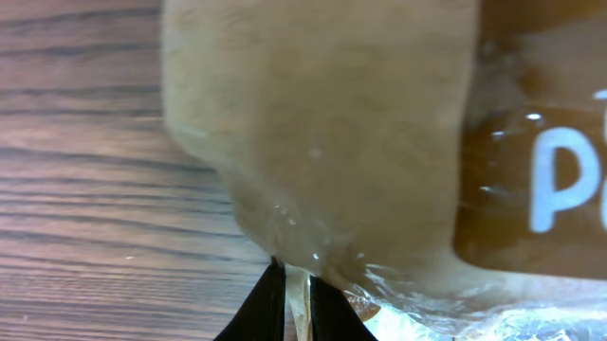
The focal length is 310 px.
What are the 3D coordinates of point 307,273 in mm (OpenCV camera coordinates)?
(2, 30, 89)

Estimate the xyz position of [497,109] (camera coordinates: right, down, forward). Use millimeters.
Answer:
(43, -13, 67)

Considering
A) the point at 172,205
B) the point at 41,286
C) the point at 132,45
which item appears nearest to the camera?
the point at 132,45

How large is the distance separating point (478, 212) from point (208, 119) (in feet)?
0.234

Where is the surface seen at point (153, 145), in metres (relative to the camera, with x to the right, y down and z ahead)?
(-0.038, -0.006, 0.078)

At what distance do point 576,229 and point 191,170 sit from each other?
0.097m

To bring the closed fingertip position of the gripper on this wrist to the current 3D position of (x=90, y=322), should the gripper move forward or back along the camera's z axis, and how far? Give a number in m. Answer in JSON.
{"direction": "forward", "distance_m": 0.024}

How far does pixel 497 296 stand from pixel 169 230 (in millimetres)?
97

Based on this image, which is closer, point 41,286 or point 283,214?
point 283,214

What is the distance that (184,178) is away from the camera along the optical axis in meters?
0.083

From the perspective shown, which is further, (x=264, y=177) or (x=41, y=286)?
(x=41, y=286)

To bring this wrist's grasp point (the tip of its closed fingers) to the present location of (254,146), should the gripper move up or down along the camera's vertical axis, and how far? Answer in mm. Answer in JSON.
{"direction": "up", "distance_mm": 40}

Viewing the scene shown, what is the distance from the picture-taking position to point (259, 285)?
0.255 ft

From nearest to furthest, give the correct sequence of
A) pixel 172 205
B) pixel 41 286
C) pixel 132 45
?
pixel 132 45 → pixel 172 205 → pixel 41 286

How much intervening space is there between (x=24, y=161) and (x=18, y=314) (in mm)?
76

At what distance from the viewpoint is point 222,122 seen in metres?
0.072

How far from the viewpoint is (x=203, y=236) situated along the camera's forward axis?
9.3 cm

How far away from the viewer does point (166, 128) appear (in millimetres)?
76

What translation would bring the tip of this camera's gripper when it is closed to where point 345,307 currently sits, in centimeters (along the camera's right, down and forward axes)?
(1.0, -0.5, -2.8)

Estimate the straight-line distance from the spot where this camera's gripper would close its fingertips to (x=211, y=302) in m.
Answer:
0.036

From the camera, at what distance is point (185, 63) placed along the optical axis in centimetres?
6.7

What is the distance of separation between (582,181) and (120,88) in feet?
0.355

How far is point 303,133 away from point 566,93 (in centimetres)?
5.6

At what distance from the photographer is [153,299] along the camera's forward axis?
10.9cm

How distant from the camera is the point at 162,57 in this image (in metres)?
0.067

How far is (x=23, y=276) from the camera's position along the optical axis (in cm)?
10.7
